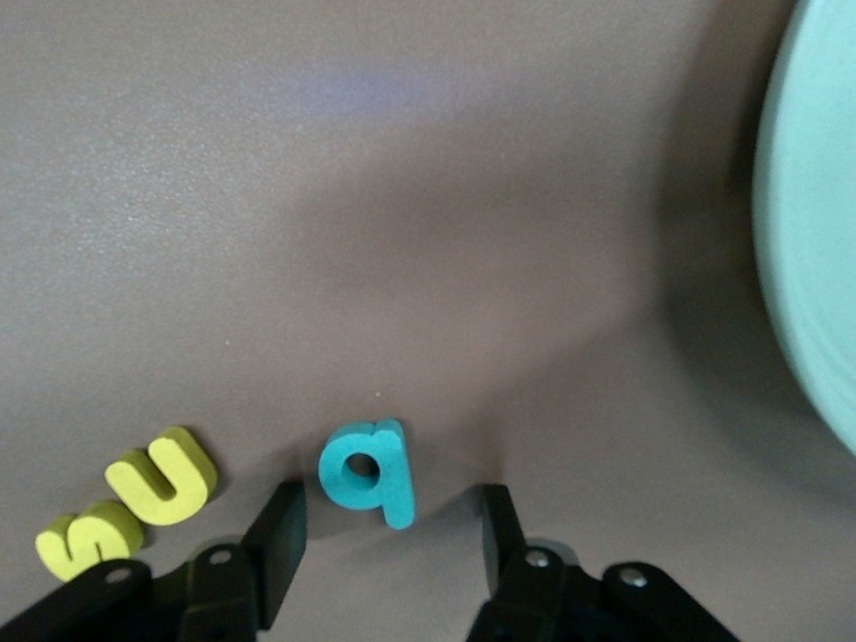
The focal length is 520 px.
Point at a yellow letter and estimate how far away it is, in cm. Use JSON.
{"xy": [165, 487], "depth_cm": 14.6}
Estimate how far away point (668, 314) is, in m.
0.14
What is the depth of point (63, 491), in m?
0.15
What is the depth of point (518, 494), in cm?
15.6
